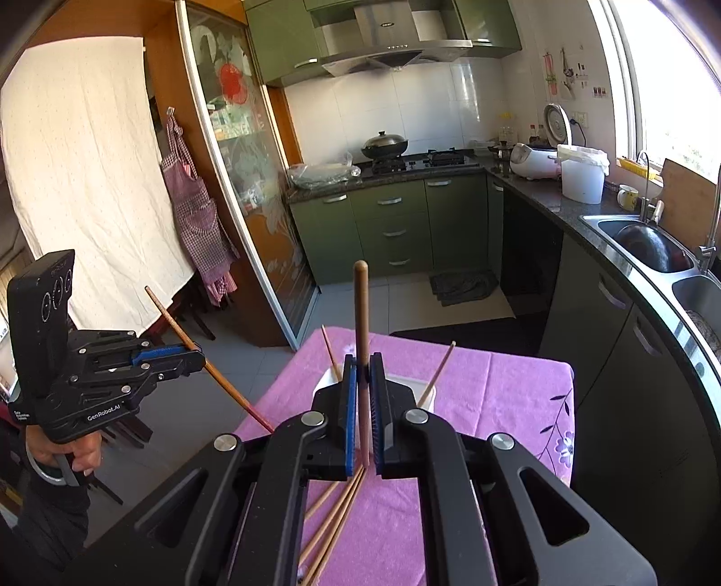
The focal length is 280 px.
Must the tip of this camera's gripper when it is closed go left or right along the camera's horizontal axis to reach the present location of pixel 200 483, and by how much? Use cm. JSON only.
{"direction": "left", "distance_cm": 4.2}

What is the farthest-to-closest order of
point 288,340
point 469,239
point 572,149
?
point 469,239, point 288,340, point 572,149

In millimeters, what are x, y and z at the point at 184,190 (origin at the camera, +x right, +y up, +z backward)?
(-824, 508, -1060)

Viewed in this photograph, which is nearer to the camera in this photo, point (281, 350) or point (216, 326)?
point (281, 350)

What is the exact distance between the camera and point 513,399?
0.403m

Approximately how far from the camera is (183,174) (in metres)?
1.030

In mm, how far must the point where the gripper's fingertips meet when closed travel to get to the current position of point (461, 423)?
361

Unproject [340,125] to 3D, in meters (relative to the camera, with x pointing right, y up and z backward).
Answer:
(-0.130, 1.311, -1.827)

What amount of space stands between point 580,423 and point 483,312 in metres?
1.000

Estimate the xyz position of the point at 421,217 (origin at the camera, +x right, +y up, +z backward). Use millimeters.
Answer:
(403, 510, -1680)

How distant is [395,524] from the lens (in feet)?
0.953

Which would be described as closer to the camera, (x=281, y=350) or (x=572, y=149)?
(x=572, y=149)

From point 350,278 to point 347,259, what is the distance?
0.548 ft

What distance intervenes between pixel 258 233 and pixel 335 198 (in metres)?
0.551

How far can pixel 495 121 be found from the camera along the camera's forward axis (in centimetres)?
164.5

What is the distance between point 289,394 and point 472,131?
2.158m

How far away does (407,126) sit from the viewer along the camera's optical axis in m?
1.786

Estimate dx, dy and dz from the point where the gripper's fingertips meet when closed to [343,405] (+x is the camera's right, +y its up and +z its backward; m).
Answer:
(-0.006, 0.001, 0.042)

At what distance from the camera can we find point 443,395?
1.487 ft

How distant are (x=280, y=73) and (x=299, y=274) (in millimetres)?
1405

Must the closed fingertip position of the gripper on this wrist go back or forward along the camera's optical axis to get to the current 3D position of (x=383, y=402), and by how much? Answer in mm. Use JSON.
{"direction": "back", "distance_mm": 42}

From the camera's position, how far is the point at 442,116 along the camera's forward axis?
1704 mm

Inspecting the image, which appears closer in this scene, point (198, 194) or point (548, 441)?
point (548, 441)

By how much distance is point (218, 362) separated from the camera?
1738 mm

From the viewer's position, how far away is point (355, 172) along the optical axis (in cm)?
168.0

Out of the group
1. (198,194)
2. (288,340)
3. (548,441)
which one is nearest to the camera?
(548,441)

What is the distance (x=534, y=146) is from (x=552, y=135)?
0.218 metres
